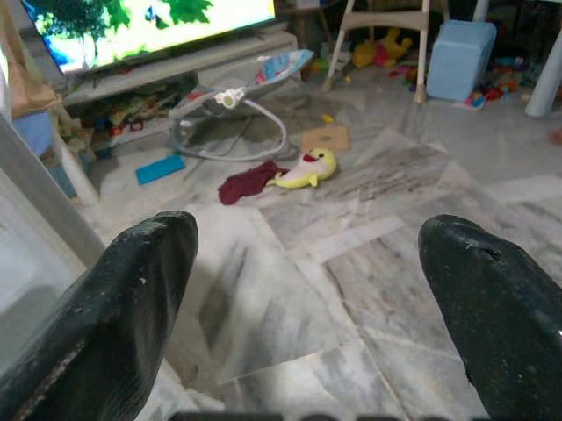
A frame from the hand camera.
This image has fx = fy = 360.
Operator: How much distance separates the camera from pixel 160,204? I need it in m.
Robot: 1.395
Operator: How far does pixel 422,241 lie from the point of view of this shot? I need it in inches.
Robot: 3.9
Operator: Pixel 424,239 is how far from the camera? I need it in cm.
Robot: 9.8
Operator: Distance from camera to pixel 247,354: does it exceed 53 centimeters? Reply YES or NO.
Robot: YES.
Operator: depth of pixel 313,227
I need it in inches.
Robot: 46.5
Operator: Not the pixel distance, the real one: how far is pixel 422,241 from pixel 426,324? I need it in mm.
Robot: 878
